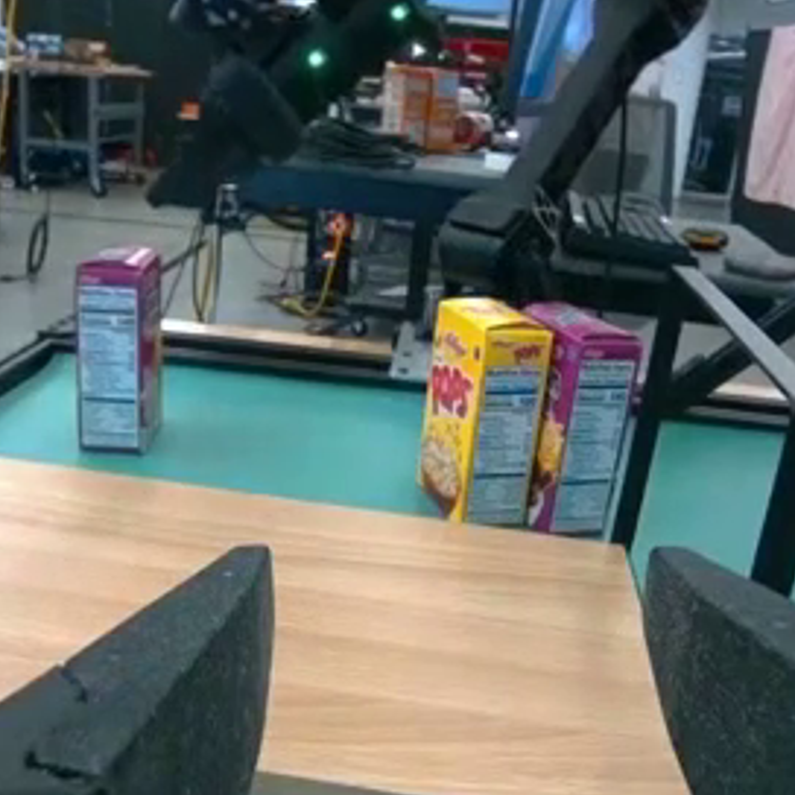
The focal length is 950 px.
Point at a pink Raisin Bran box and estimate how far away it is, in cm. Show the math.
Pixel: (118, 276)
Endpoints: (119, 249), (119, 448)
Span in pixels = 448 - 249 = 199 px
Actual span ≈ 12.3 cm
Distance = focal length × actual span / span in pixels = 950 × 12.3 / 199 = 58.7 cm
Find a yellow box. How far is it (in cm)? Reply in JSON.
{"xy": [489, 372], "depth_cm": 50.0}
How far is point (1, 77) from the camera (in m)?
3.387
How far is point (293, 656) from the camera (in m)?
0.334
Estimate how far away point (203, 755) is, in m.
0.078
